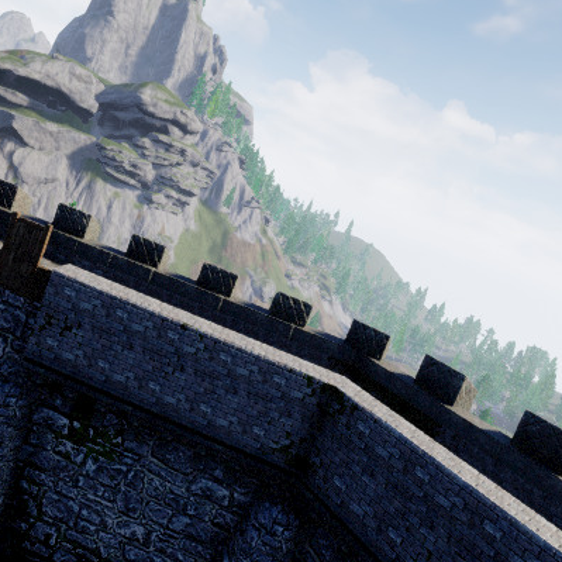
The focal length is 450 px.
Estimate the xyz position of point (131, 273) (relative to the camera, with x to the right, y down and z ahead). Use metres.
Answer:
(-5.44, -0.30, 15.84)

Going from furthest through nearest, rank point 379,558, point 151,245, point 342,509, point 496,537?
point 151,245 → point 342,509 → point 379,558 → point 496,537

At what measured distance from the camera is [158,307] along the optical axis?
1224cm

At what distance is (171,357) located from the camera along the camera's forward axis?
12.1 metres

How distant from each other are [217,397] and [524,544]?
700cm

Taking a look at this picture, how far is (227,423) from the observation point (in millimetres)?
12371

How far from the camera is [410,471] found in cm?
1058

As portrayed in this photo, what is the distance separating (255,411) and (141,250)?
7.34 meters

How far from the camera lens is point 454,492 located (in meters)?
9.95

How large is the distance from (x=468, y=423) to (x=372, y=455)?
13.4ft

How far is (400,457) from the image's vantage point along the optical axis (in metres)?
10.8

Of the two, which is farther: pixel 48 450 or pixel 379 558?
pixel 48 450

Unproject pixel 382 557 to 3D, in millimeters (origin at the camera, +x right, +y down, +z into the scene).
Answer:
(2107, 5905, 10744)

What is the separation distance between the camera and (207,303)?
16.1m

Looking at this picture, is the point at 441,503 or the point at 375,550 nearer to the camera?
the point at 441,503

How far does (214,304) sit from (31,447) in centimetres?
700

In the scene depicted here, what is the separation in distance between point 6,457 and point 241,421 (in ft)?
22.3

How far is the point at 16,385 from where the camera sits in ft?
42.0

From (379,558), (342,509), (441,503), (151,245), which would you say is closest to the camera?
(441,503)

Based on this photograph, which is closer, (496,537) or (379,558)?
(496,537)

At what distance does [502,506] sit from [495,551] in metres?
0.79

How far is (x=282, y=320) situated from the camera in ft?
53.6

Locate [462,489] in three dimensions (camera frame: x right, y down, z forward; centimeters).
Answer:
(353, 406, 985)
